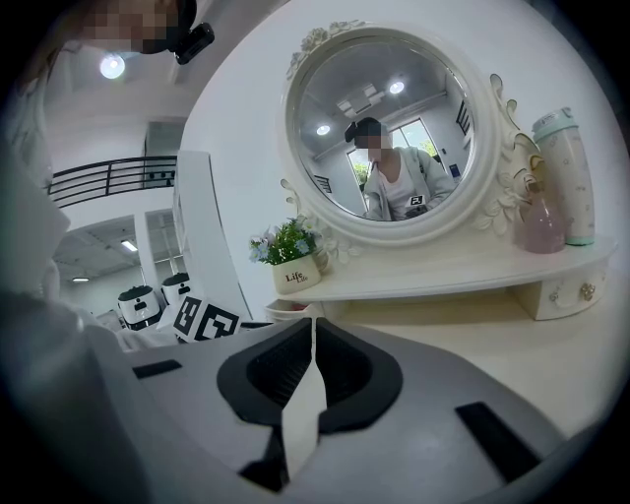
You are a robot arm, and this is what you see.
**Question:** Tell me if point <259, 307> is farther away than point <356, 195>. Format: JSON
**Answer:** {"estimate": true}

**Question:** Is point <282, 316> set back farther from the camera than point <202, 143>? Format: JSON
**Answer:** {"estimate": false}

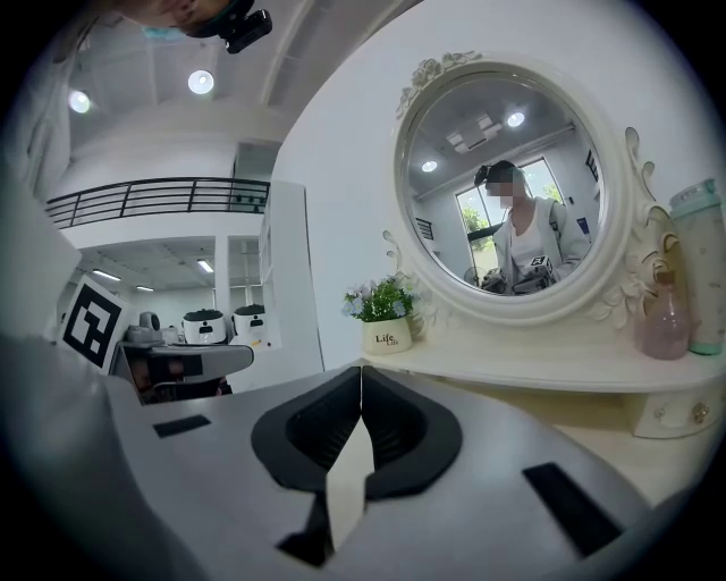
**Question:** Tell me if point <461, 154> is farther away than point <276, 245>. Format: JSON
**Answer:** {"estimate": false}

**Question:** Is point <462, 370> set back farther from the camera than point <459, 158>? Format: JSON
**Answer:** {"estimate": false}

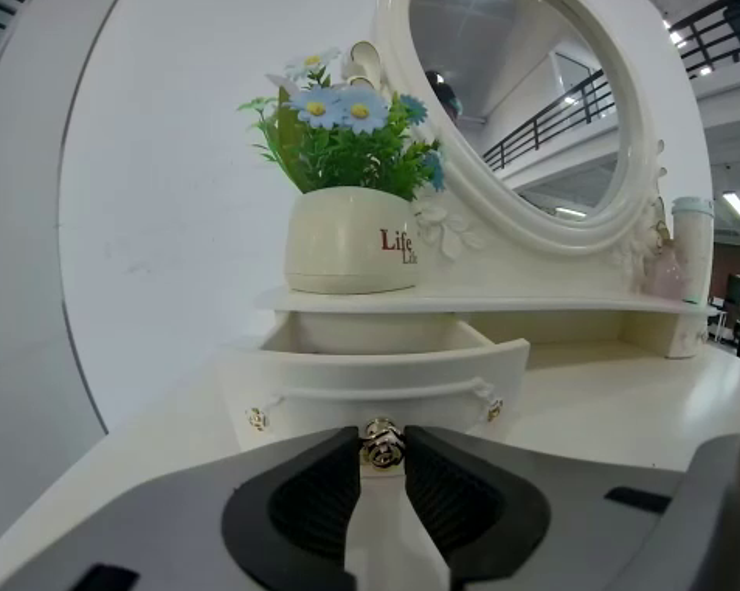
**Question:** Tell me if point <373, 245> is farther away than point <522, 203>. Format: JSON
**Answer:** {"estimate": false}

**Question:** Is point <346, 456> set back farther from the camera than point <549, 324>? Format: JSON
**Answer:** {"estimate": false}

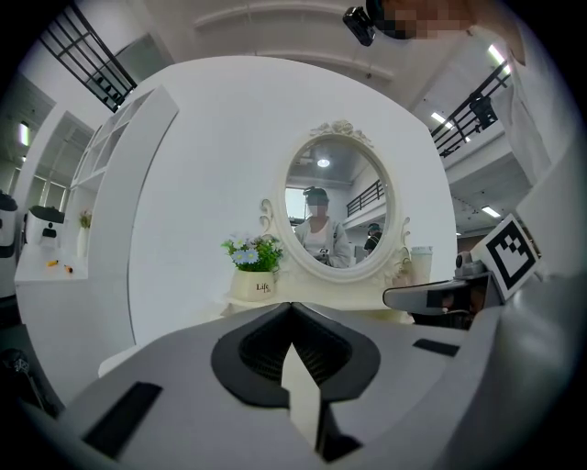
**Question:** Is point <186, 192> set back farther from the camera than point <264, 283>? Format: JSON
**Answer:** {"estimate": true}

